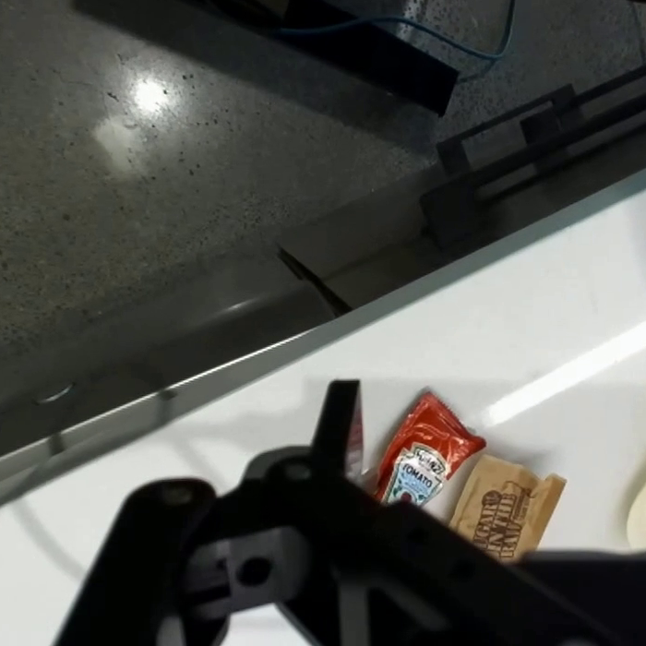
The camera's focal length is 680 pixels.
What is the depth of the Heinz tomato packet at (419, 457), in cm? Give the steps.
Physical size ≈ 3.5 cm
Edges: (394, 434), (446, 483)
Size in the image = √((446 − 394)² + (483 − 434)²) = 71 px
Distance = focal length × physical size / size in the image = 680 × 3.5 / 71 = 33.5 cm
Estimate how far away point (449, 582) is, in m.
0.08
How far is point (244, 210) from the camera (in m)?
1.15
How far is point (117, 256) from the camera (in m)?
1.11
